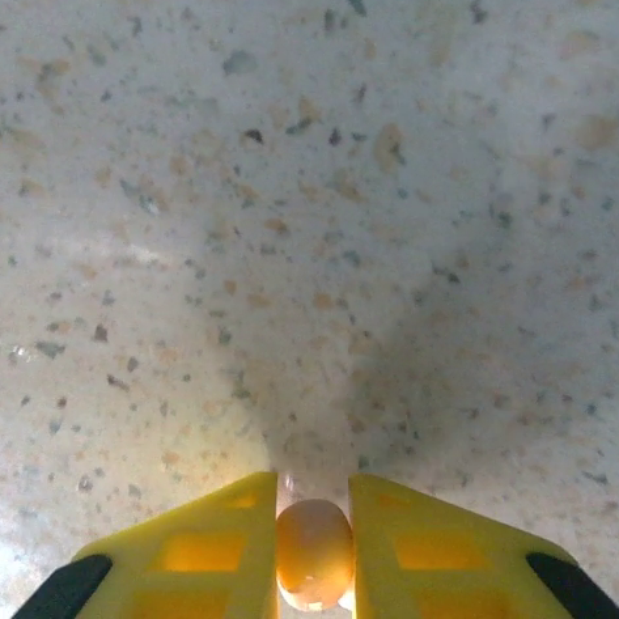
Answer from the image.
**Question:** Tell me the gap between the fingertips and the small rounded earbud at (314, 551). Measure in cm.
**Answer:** 1.2 centimeters.

